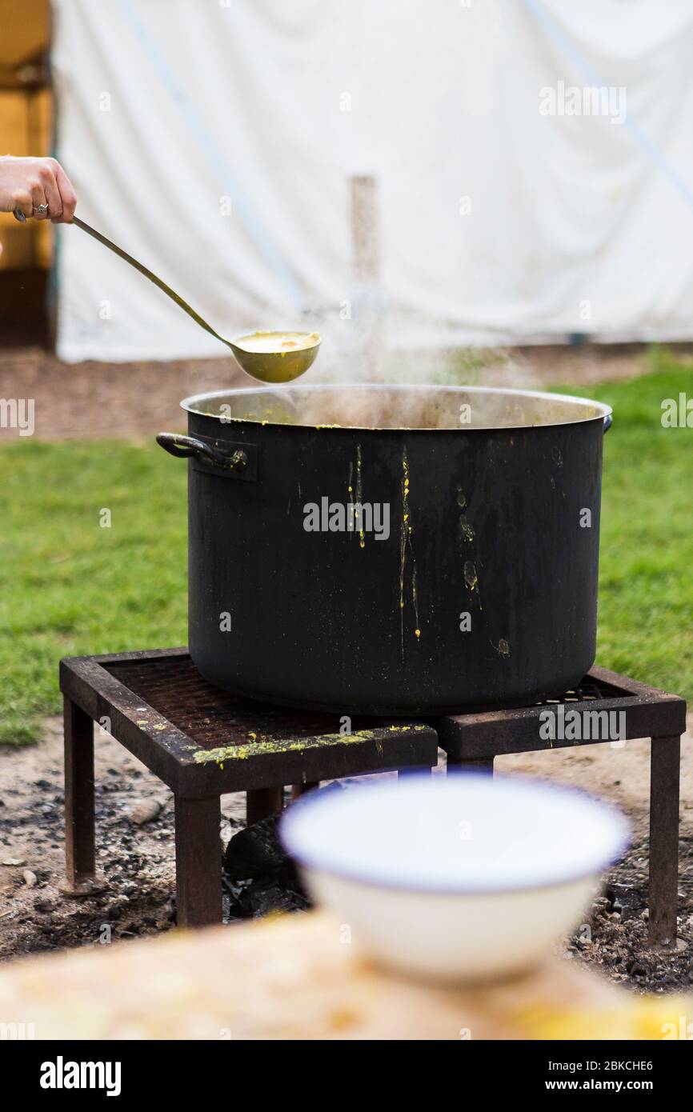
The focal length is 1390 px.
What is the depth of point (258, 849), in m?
3.043
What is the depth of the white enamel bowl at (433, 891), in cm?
114.8
